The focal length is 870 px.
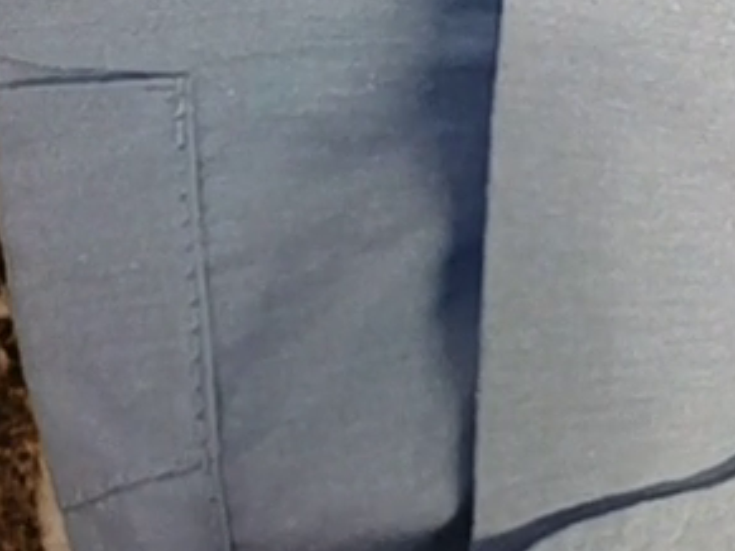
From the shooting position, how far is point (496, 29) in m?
0.107

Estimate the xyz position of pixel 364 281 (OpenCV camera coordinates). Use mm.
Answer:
(0, 1, 103)

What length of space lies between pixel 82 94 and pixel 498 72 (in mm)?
50

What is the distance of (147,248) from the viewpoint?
0.317 ft

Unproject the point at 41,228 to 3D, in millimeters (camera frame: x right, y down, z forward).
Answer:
(-37, -5, 95)

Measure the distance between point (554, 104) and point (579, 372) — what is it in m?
0.035

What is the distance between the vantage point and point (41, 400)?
0.097 m

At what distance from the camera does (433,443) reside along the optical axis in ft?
0.344

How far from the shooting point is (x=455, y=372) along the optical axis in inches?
4.17

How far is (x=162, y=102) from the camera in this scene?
3.80 inches

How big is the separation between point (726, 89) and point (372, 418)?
0.220 ft

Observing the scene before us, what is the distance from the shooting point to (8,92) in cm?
9.3

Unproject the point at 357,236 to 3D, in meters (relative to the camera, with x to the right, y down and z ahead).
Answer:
(-0.001, -0.005, 0.103)

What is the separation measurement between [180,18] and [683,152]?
68 millimetres

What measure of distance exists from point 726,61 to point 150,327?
85 mm

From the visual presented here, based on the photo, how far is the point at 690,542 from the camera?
0.117m

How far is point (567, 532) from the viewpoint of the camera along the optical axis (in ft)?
0.363

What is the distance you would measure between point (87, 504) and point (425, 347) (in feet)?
0.148
